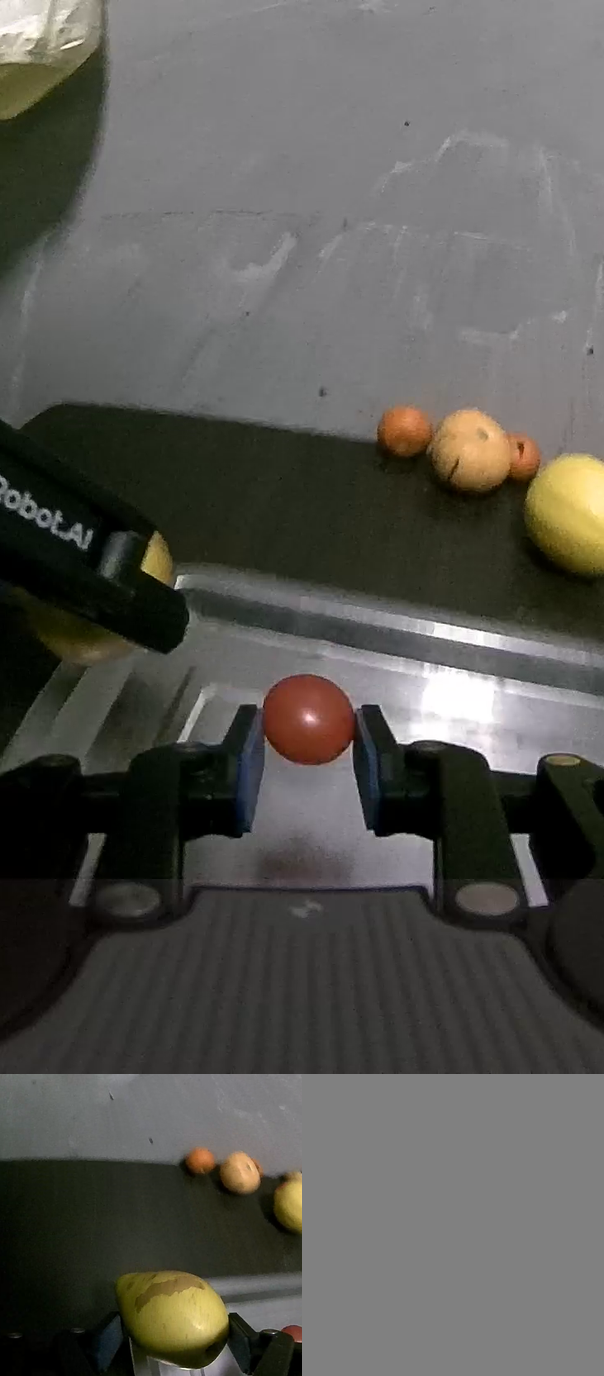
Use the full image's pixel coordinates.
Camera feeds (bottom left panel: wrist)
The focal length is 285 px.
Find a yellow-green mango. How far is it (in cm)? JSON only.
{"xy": [171, 1317], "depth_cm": 12.8}
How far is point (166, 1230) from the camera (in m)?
0.26
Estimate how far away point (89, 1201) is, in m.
0.26
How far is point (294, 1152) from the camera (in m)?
0.34
